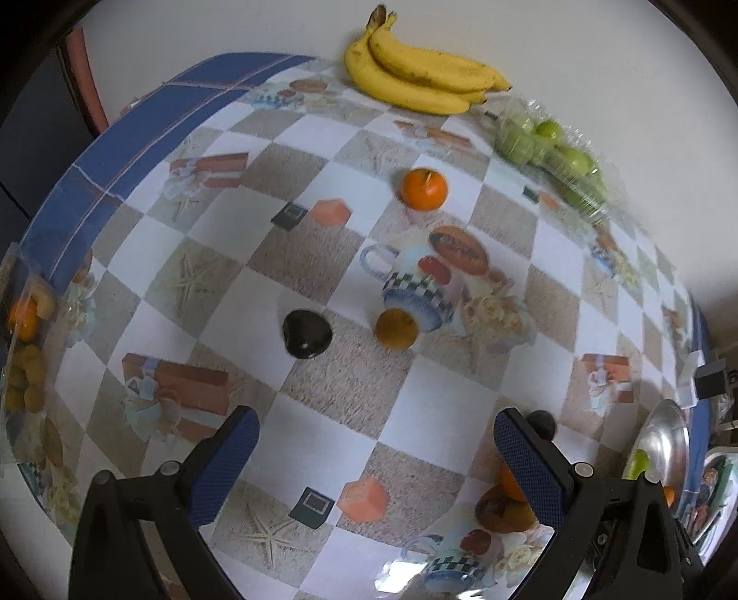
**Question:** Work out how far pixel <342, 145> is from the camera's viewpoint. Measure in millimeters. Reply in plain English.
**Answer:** Looking through the camera, pixel <342, 145> is about 230 mm away.

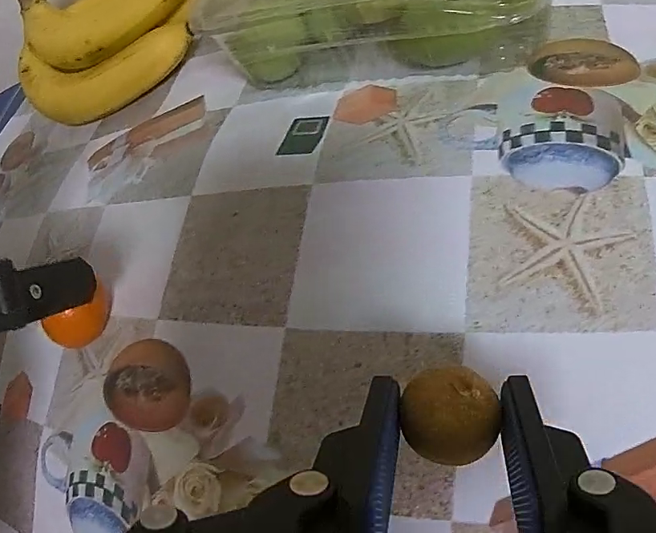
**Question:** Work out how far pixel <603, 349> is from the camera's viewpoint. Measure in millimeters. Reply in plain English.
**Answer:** Looking through the camera, pixel <603, 349> is about 135 mm away.

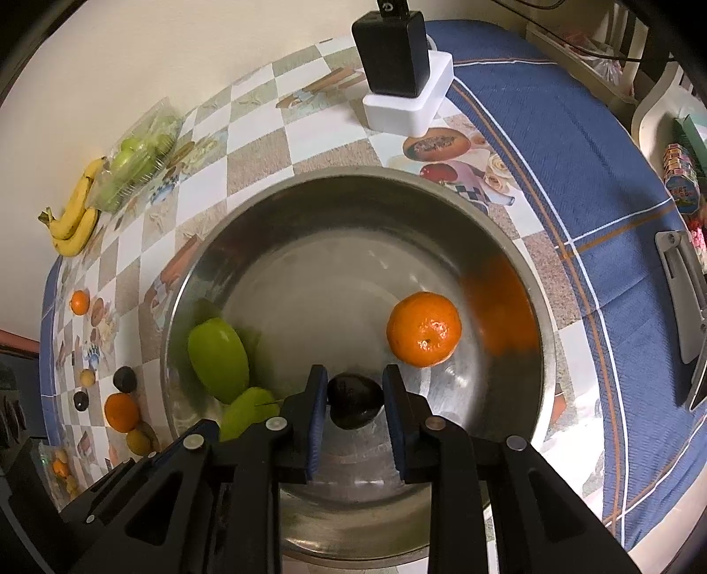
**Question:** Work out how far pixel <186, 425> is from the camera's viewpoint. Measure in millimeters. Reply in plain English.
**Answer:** Looking through the camera, pixel <186, 425> is about 147 mm away.

